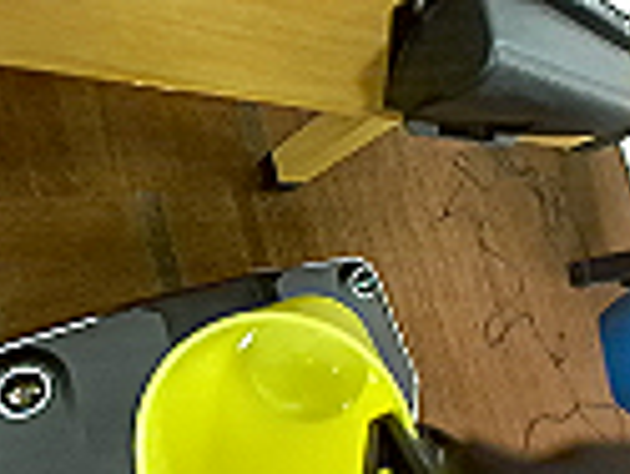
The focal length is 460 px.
camera range to the point at (269, 355): 7.3 inches
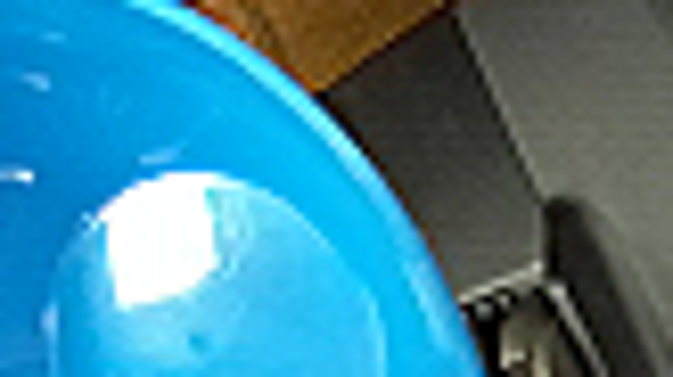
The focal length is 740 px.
camera range to the point at (36, 340): 7.4 inches
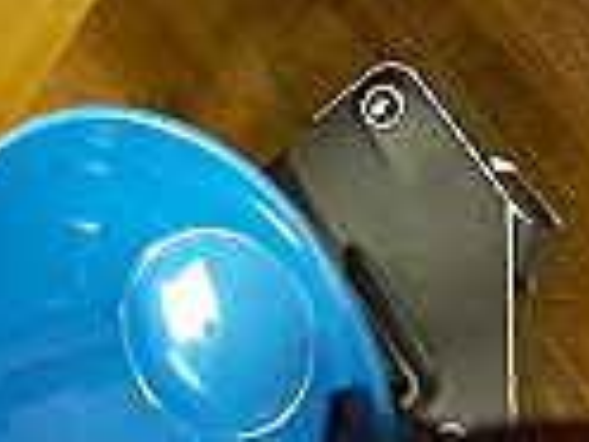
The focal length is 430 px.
camera range to the point at (553, 125): 28.0 inches
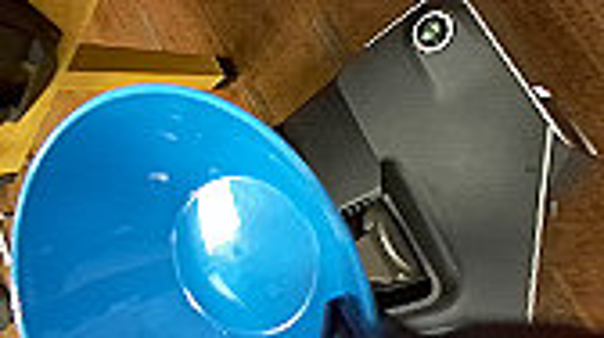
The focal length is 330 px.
camera range to the bright blue bowl at pixel (170, 224): 7.2 inches
